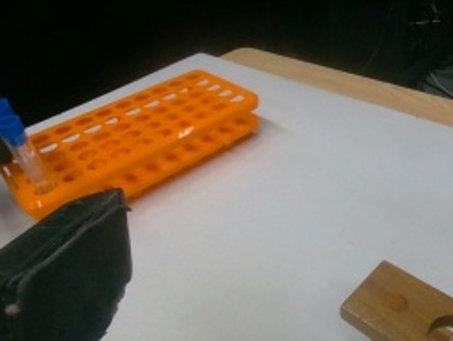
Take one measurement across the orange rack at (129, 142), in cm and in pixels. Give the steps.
Real size ≈ 24.2 cm
Edges: (13, 194), (255, 96)
Size in the image = sqrt((255 - 13)^2 + (194 - 96)^2) = 261 px
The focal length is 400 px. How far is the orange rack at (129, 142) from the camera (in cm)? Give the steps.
Distance from the camera = focal length * real size / size in the image = 400 * 24.2 / 261 = 37.1 cm
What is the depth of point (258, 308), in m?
0.278
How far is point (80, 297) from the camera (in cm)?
6.7
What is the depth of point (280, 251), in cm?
31.8
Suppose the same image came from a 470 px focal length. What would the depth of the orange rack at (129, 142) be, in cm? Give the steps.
Distance from the camera = focal length * real size / size in the image = 470 * 24.2 / 261 = 43.6 cm
